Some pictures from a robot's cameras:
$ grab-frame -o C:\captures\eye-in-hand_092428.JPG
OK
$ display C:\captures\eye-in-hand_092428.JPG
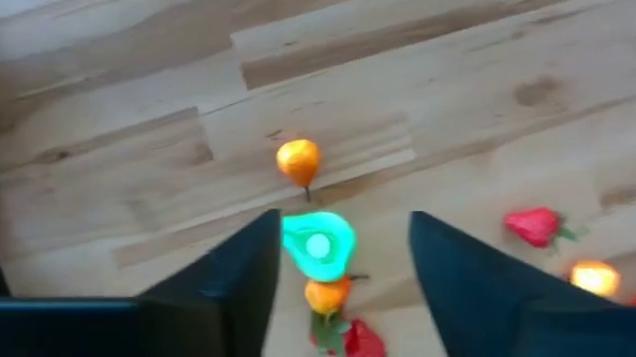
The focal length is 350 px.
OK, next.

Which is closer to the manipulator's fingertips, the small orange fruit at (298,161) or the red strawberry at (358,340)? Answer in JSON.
{"estimate": "small orange fruit"}
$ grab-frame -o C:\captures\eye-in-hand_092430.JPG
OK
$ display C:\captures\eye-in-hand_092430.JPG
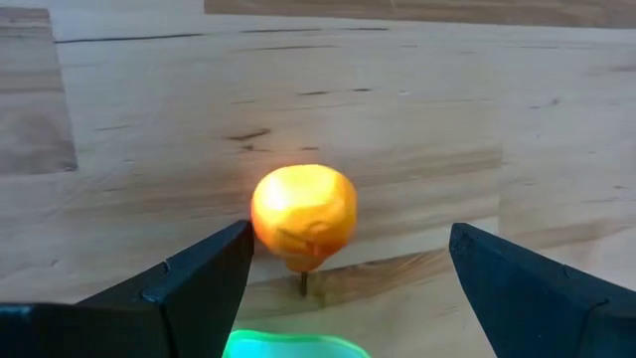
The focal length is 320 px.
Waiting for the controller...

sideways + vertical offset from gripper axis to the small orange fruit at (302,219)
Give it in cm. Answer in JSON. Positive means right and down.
{"right_cm": -1.5, "down_cm": -1.7}
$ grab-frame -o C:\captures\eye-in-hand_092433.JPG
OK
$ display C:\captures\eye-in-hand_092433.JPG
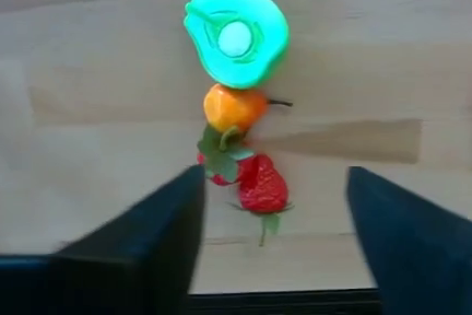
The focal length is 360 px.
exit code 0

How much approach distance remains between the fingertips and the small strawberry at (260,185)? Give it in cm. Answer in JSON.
{"estimate_cm": 8.9}
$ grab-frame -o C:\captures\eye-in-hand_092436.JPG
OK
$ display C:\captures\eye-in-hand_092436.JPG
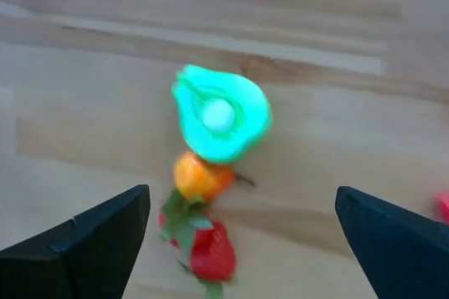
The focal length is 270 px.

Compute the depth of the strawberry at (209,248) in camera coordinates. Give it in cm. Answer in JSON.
{"estimate_cm": 16.9}
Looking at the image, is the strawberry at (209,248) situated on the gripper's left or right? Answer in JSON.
{"estimate": "left"}
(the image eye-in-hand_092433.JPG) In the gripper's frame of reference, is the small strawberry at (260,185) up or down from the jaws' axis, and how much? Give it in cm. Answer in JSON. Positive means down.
{"down_cm": 5.3}
